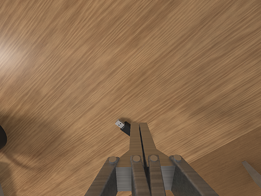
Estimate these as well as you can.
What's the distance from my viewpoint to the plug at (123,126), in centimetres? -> about 16.9cm
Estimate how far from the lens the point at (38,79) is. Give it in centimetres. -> about 15.4cm
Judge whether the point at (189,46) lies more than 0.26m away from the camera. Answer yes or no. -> no
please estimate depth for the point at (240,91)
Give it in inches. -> about 6.4in
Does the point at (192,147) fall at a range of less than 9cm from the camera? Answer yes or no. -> no
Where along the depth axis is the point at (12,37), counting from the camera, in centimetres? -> about 13.6cm
